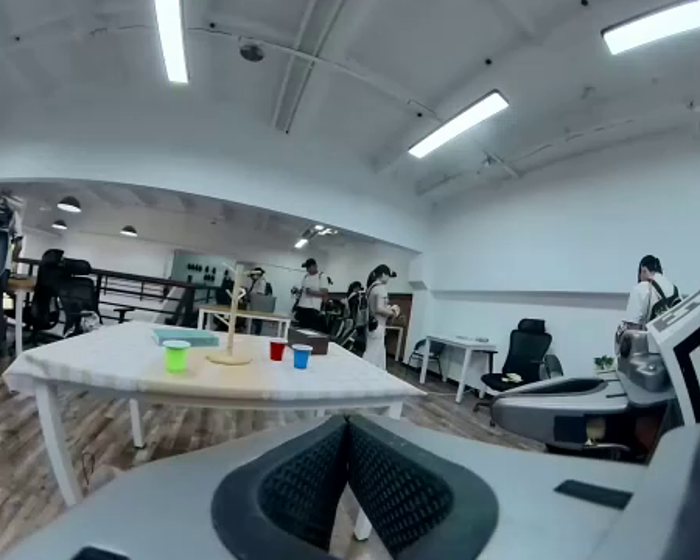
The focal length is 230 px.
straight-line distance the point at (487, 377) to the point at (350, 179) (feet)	12.2
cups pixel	(176, 357)
